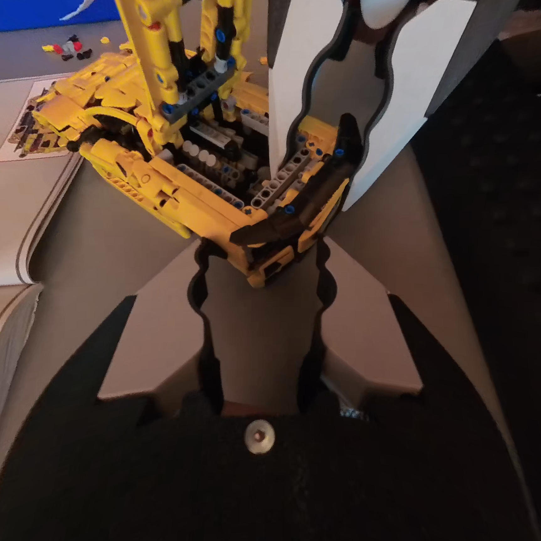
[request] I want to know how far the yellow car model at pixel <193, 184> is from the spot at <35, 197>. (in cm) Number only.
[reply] 15.1
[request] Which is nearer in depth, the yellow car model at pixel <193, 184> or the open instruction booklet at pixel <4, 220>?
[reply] yellow car model
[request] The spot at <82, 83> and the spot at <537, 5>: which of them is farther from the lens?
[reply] spot at <537, 5>
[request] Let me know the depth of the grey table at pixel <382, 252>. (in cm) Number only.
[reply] 17.8
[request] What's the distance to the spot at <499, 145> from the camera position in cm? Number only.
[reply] 18.2
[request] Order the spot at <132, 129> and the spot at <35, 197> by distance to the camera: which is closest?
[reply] spot at <132, 129>
